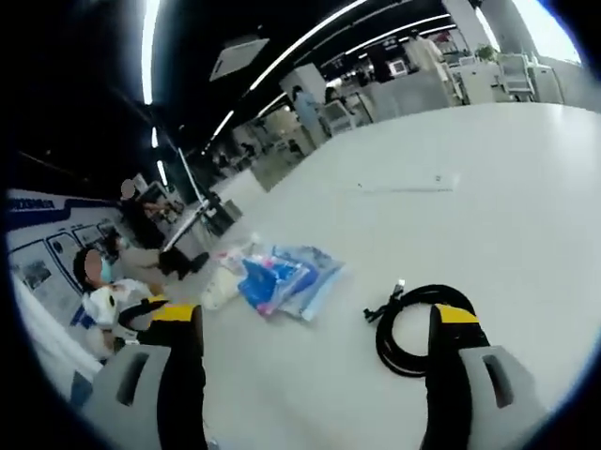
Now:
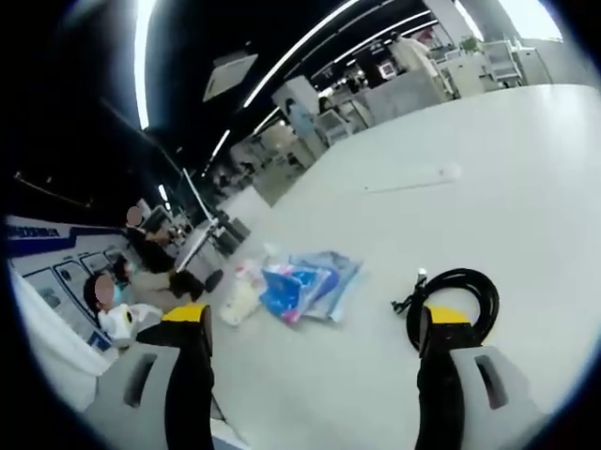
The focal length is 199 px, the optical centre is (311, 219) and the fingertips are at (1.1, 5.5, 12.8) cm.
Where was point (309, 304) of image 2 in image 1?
[284, 299]
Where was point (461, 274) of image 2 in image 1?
[435, 290]
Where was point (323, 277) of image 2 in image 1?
[301, 274]
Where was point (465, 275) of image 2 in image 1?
[438, 291]
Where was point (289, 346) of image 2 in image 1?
[264, 338]
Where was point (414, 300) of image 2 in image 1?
[387, 311]
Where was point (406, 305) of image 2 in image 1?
[378, 314]
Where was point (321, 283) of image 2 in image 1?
[298, 279]
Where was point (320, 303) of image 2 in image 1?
[295, 299]
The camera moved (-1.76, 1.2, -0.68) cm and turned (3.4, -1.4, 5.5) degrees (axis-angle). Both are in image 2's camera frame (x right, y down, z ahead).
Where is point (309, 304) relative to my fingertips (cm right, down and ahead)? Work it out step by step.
In image 1: (284, 299)
Lens distortion: too large to triangulate
Depth ≈ 28.6 cm
Right of the camera ≈ -0.3 cm
Down from the camera ≈ 13.1 cm
From the fingertips = (right, down, depth) - fingertips = (-0.3, 13.1, 28.6) - (1.1, 5.5, 12.8) = (-1.4, 7.6, 15.8) cm
Would closing now pinch that exact spot? no
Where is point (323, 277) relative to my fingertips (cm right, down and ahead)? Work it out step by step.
In image 1: (301, 274)
Lens distortion: small
Without the rotation = (301, 274) rotated by (-3.4, 1.4, -5.5) degrees = (312, 287)
Parallax in x = 312 - 323 = -11 px
Pixels from centre = 312 - 311 = 1 px
Depth = (focal length · move right - pixels from centre · move ahead) / parallax = (199 · (-1.76) - 1 · (-0.68)) / (-11) = (-350.24 - (-0.68)) / (-11) = -349.56 / (-11) = 31.8 cm
Right of the camera ≈ 1.9 cm
Down from the camera ≈ 9.7 cm
From the fingertips = (right, down, depth) - fingertips = (1.9, 9.7, 31.8) - (1.1, 5.5, 12.8) = (0.8, 4.2, 19.0) cm
Would closing now pinch that exact spot? no
